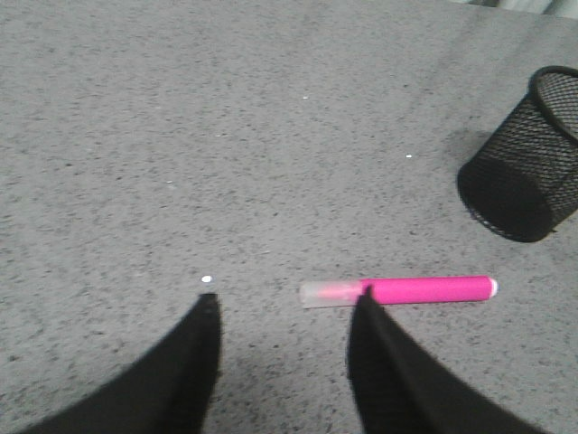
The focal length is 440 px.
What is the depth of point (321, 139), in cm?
35.1
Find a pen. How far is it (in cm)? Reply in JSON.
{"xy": [398, 291], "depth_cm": 26.9}
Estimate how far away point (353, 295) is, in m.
0.261
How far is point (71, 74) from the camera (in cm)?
32.6
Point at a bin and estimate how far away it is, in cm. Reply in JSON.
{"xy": [526, 163], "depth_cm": 29.6}
